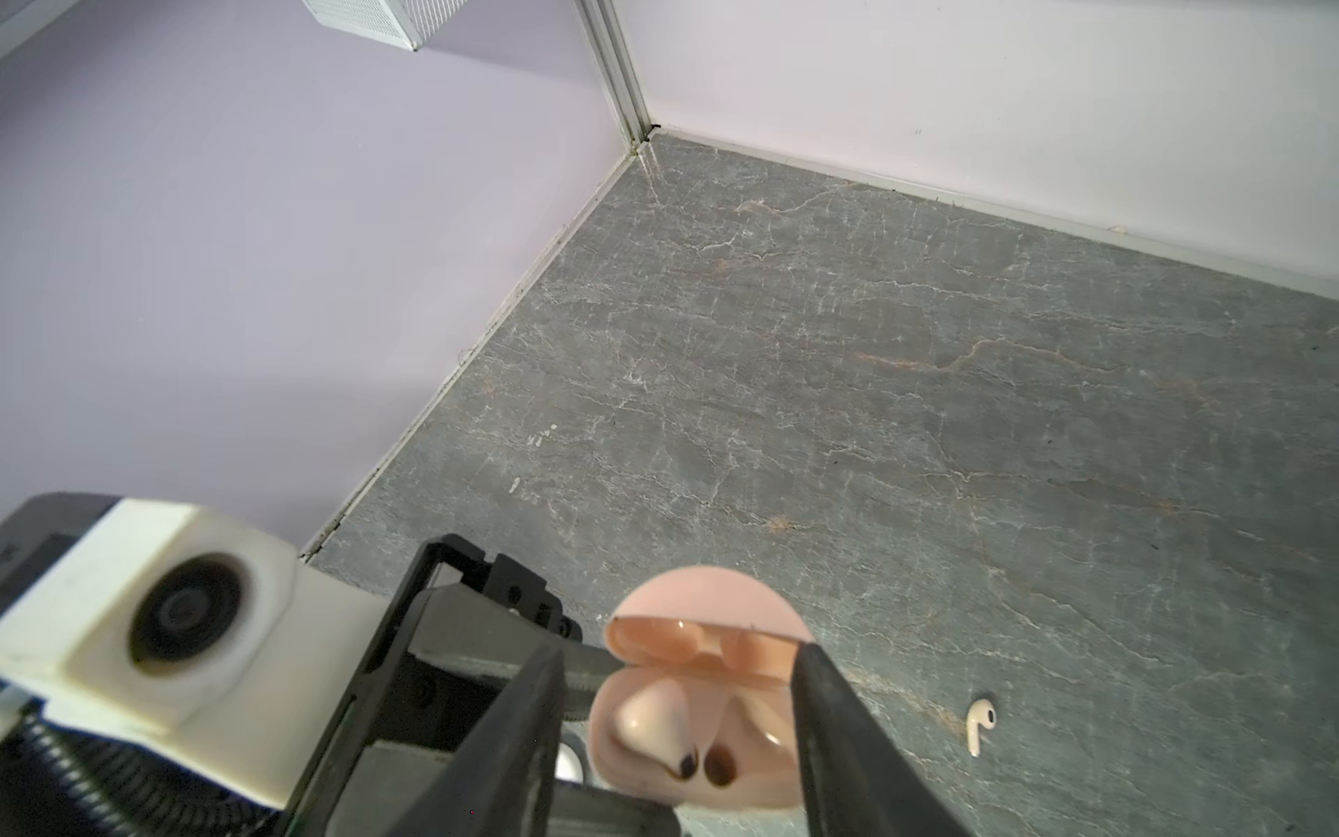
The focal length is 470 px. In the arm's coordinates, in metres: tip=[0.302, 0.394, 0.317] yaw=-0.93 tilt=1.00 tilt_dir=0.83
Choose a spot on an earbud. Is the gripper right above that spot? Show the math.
Earbud: pixel (653, 727)
Going straight down, the gripper lands at: (682, 675)
Error right in the image ≈ -0.005 m
Error up in the image ≈ -0.009 m
Image right, in the arm's axes = (cos(yaw), sin(yaw)) = (cos(-0.93), sin(-0.93)) = (0.598, -0.802)
Image up, in the arm's axes = (-sin(yaw), cos(yaw)) = (0.802, 0.598)
Move = error right × image right + error up × image up = -0.005 × (0.598, -0.802) + (-0.009) × (0.802, 0.598) = (-0.010, -0.001) m
Goal = tip + move = (0.302, 0.394) + (-0.010, -0.001) = (0.292, 0.393) m
Length of the move = √((-0.010)² + (-0.001)²) = 0.010 m
Lined up (within 0.02 m)? 0.010 < 0.02, so yes
